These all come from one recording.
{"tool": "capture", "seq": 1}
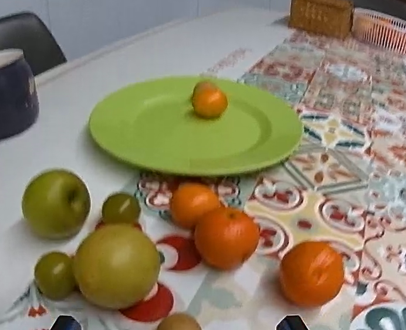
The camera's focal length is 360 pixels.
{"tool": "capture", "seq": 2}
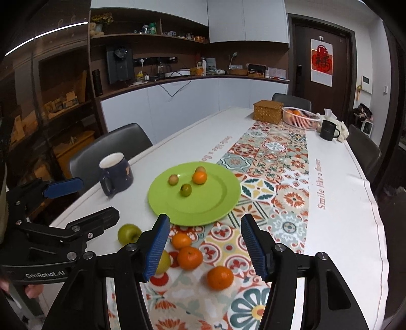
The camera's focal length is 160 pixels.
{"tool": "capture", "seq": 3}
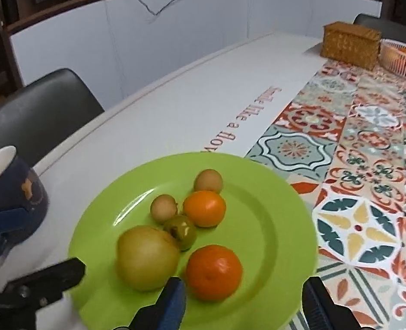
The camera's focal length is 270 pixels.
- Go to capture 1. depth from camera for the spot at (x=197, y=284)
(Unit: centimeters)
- Roughly 22 centimetres
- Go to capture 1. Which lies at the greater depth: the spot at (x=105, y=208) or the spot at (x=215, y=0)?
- The spot at (x=215, y=0)
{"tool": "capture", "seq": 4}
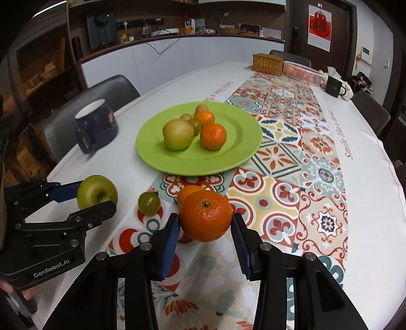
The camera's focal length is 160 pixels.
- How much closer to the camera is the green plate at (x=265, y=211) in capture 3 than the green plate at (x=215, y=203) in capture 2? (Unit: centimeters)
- 11 centimetres
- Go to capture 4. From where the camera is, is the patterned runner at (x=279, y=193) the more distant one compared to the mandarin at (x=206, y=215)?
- Yes
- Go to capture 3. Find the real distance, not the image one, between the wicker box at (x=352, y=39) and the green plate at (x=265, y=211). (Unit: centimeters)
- Roughly 62 centimetres
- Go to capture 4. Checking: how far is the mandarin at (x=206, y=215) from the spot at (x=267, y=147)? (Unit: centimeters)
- Roughly 20 centimetres
